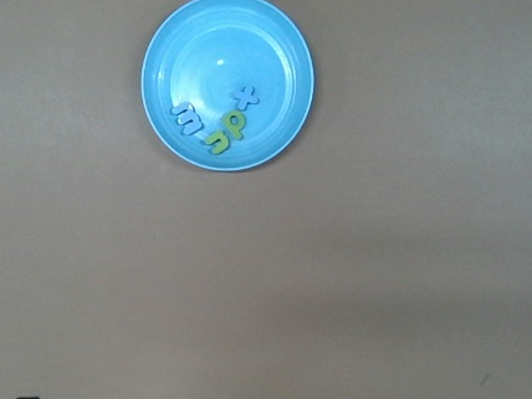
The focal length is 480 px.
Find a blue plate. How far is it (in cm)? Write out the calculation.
Pixel: (228, 77)
Edges: (142, 82), (313, 82)
Apparent size = 313 − 142 = 171 px
Actual size ≈ 20.0 cm
Depth = focal length × actual size / apparent size = 480 × 20.0 / 171 = 56.1 cm
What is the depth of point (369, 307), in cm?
61.6
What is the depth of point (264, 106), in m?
0.578
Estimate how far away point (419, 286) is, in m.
0.610
